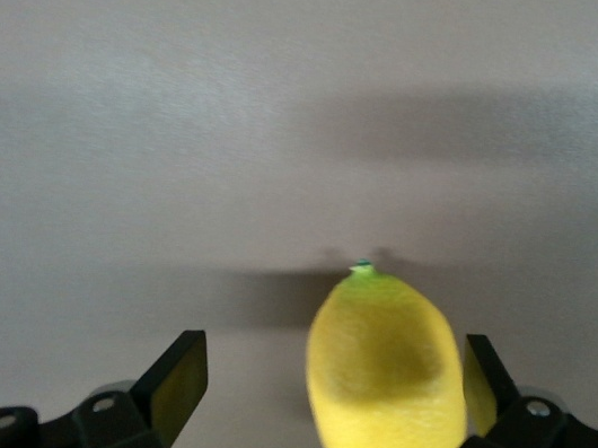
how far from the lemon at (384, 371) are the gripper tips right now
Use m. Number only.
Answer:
0.021
